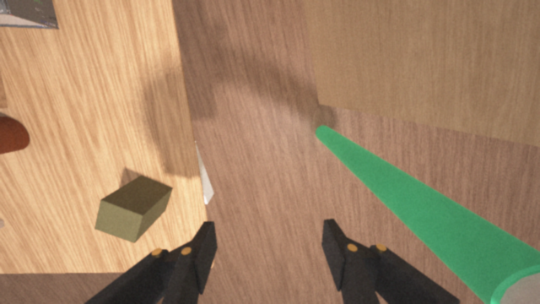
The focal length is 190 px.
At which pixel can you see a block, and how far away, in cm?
[132, 209], 15.7 cm

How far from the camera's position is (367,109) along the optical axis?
519 mm

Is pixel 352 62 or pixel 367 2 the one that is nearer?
pixel 367 2

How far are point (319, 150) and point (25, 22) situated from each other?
45.06 inches

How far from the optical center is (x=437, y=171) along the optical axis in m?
1.195

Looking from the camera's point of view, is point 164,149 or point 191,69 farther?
point 191,69

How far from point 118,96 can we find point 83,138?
0.201ft

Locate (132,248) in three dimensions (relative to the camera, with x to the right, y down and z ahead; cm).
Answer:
(-16.9, 11.9, 22.8)

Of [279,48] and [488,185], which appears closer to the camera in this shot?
[279,48]

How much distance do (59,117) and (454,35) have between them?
46.7 centimetres

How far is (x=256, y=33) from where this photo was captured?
38.89 inches

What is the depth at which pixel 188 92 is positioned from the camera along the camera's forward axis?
108.4 cm

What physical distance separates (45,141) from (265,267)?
1579 mm

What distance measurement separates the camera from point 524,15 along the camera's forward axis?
0.175 meters

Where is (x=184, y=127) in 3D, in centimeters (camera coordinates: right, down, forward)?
(-8.4, -2.4, 18.3)

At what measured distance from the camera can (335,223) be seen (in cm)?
11.8

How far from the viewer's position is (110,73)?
6.66 inches

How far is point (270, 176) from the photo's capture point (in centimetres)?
123.1
